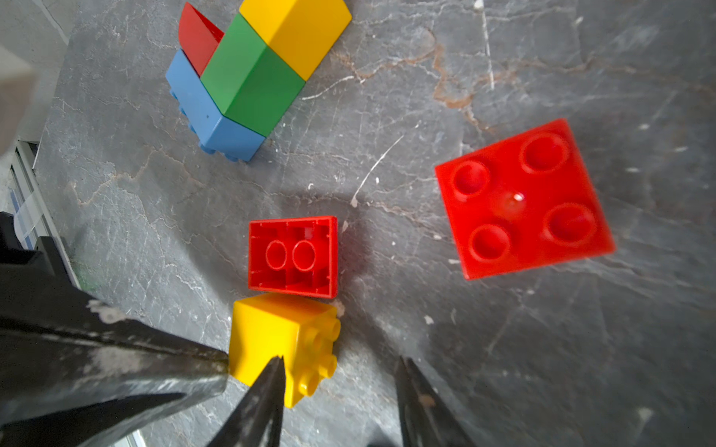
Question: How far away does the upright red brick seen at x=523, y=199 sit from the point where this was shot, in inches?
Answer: 2.6 inches, roughly.

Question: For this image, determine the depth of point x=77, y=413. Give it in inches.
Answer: Approximately 3.7 inches.

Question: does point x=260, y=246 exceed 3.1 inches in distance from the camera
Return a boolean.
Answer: true

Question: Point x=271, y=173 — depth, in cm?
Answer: 15.1 centimetres.

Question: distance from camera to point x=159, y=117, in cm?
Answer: Close to 20.6 centimetres.

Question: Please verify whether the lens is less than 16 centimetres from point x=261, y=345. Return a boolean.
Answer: true

